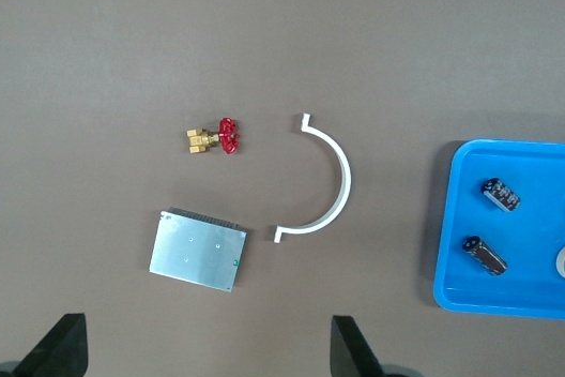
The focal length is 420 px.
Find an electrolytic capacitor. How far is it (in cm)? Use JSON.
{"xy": [474, 245], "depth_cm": 61.6}
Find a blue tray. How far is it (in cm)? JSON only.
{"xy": [529, 235], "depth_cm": 63.6}
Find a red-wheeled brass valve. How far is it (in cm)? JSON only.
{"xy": [201, 138], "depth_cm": 60.9}
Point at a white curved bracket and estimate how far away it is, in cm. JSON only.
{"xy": [346, 177], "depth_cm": 61.2}
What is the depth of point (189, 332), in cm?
68.6
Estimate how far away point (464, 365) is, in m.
0.677
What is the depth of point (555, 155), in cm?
61.5
